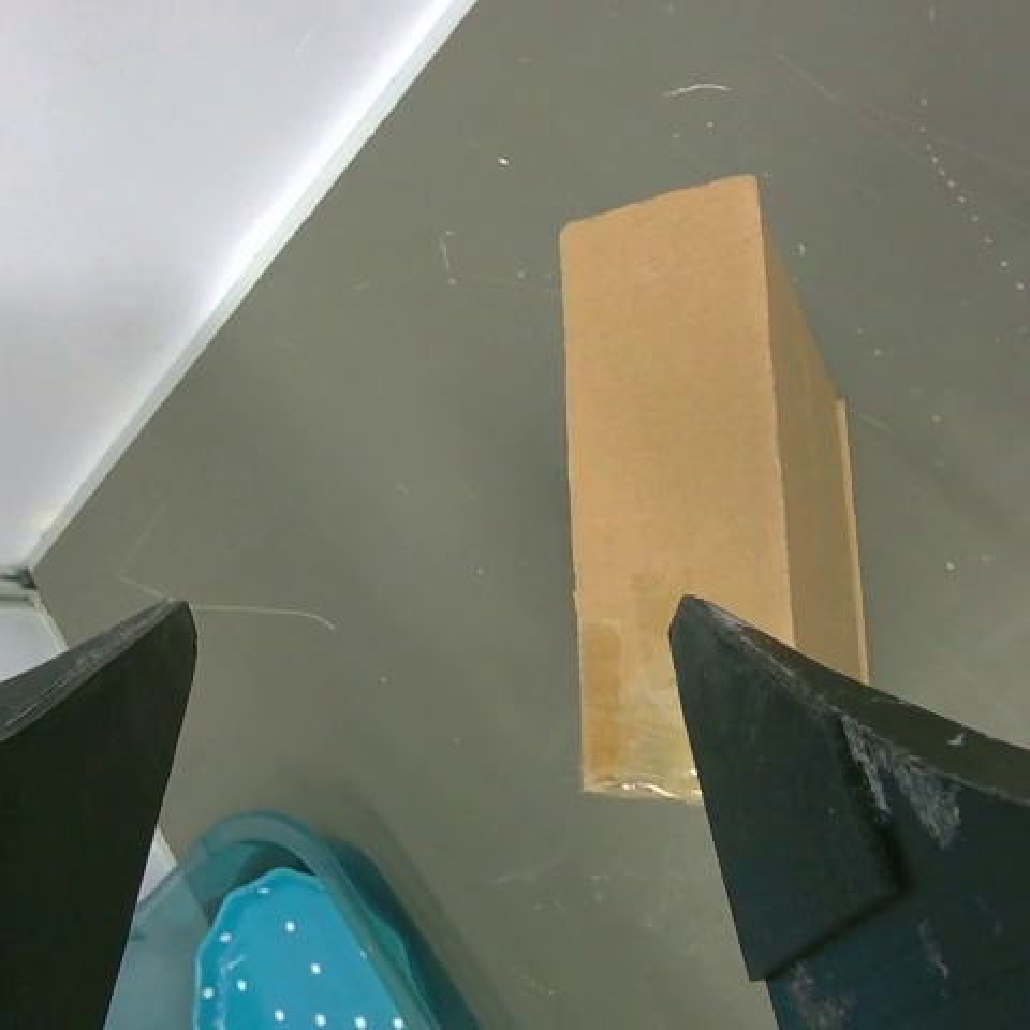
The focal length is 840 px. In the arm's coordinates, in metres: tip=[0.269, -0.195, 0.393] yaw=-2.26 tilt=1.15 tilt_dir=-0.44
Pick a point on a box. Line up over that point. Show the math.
Box: at (709, 460)
Where the gripper would land: (623, 653)
Offset right in the picture ≈ 0.029 m
Offset up in the picture ≈ 0.054 m
Picture right, in the arm's axes = (cos(yaw), sin(yaw)) = (cos(-2.26), sin(-2.26)) = (-0.636, -0.772)
Picture up, in the arm's axes = (-sin(yaw), cos(yaw)) = (0.772, -0.636)
Move = offset right * picture right + offset up * picture up = 0.029 * (-0.636, -0.772) + 0.054 * (0.772, -0.636) = (0.023, -0.057) m
Target = tip + move = (0.269, -0.195) + (0.023, -0.057) = (0.292, -0.252) m
Distance to move = sqrt(0.023^2 + (-0.057)^2) = 0.061 m
Lined up already (within 0.02 m)? 0.061 >= 0.02, so no
